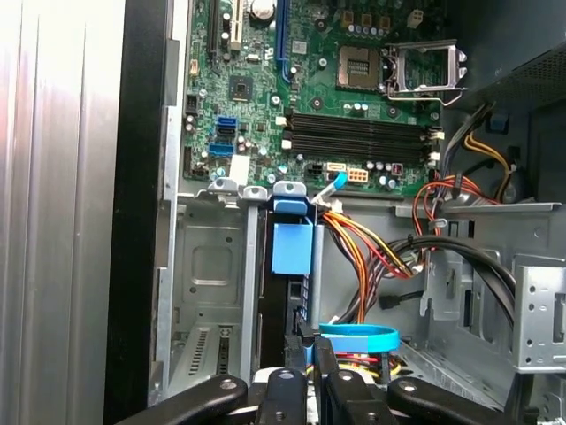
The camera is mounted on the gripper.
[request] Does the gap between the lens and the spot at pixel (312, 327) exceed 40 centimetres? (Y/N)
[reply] N
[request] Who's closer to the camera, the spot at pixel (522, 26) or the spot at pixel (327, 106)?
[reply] the spot at pixel (522, 26)
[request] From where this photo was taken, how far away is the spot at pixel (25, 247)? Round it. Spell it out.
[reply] thirty-one centimetres
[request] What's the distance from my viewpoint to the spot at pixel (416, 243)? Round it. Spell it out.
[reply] thirty centimetres
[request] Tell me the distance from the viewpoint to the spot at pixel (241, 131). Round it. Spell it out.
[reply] thirty-two centimetres
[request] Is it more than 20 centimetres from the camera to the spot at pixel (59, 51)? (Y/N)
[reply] Y
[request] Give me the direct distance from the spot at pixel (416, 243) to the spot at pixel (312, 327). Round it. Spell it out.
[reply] fifteen centimetres
